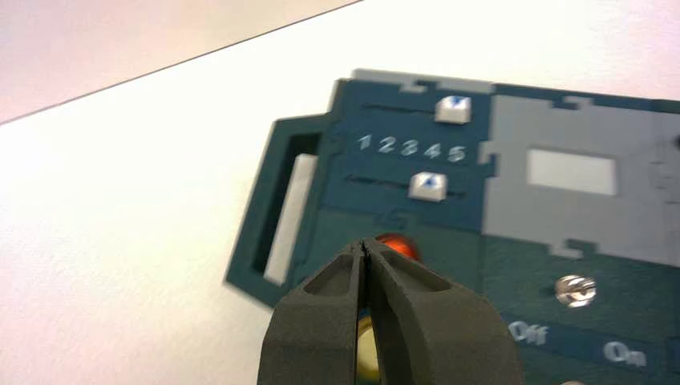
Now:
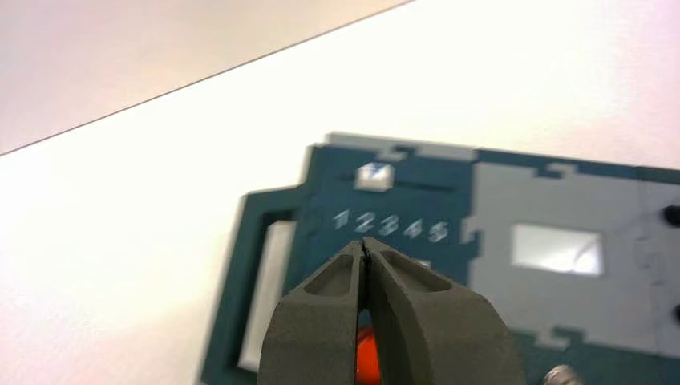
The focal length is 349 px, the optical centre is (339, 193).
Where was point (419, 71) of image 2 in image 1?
[440, 37]
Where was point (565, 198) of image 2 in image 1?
[580, 126]
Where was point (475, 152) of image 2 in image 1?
[493, 87]
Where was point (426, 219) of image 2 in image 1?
[444, 143]
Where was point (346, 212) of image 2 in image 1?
[369, 137]
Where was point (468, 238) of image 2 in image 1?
[485, 160]
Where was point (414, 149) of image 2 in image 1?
[435, 83]
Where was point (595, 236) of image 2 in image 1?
[610, 160]
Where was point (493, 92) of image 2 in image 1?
[512, 56]
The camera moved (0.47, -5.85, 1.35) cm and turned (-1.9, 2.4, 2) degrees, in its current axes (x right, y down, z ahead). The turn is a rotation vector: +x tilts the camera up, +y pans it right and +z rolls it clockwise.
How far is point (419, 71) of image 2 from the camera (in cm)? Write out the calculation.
In image 1: (440, 37)
Lens distortion: small
With the camera's turn undone = (440, 37) rotated by (1.9, -2.4, -2) degrees = (420, 21)
Parallax in y = 21 - 71 = -50 px
Pixels from centre = 21 - 193 = -172 px
Depth = (focal length · move down - pixels from centre · move ahead) / parallax = (349 · (-5.85) - (-172) · 1.35) / (-50) = (-2041.65 - (-232.2)) / (-50) = -1809.45 / (-50) = 36.2 cm
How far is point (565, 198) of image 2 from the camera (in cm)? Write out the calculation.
In image 1: (580, 126)
Lens distortion: small
With the camera's turn undone = (580, 126) rotated by (1.9, -2.4, -2) degrees = (558, 108)
Parallax in y = 108 - 198 = -90 px
Pixels from centre = 108 - 193 = -85 px
Depth = (focal length · move down - pixels from centre · move ahead) / parallax = (349 · (-5.85) - (-85) · 1.35) / (-90) = (-2041.65 - (-114.75)) / (-90) = -1926.9 / (-90) = 21.4 cm
